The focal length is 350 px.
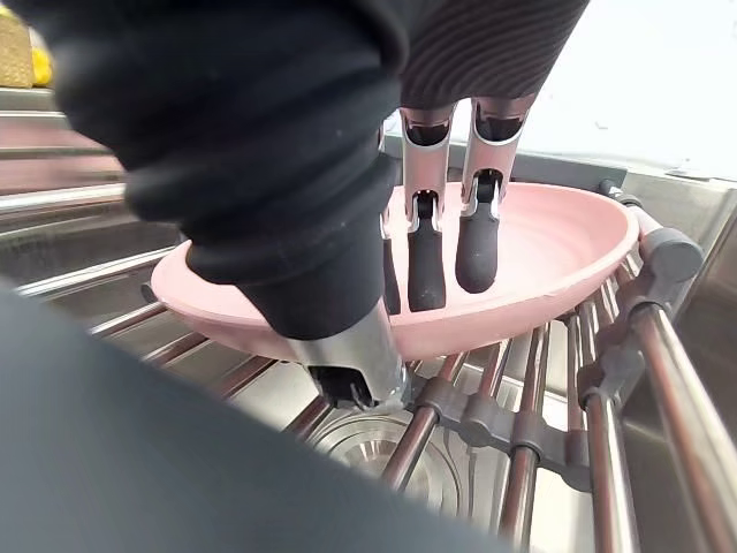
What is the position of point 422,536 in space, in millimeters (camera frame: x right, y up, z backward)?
(10, -38, -54)

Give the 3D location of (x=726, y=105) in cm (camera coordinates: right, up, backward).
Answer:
(34.6, 17.6, -31.7)

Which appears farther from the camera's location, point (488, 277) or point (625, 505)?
point (488, 277)

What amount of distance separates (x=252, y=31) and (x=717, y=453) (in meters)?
0.101

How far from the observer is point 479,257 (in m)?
0.151

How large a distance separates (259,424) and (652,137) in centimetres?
46.2

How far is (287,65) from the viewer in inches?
1.83

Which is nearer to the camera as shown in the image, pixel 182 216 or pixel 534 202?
pixel 182 216

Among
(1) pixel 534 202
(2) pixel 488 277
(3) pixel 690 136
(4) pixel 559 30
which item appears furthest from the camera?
(3) pixel 690 136

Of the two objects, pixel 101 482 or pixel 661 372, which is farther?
pixel 661 372

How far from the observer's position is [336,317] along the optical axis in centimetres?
7.2

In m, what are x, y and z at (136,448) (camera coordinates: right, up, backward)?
(-0.034, -0.024, -0.053)

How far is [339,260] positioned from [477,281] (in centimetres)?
11.2

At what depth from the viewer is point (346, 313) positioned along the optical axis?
0.072 metres

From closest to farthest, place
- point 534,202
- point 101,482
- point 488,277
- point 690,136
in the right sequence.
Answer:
point 101,482 → point 488,277 → point 534,202 → point 690,136

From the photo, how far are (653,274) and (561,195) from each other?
0.360 feet

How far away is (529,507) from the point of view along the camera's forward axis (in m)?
0.115

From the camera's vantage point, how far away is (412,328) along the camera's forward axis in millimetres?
97

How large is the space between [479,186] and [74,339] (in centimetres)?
13.7

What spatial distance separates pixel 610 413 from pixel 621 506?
0.043m

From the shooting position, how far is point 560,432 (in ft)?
0.445

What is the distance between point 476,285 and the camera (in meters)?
0.160

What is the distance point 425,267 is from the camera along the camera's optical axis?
151 millimetres
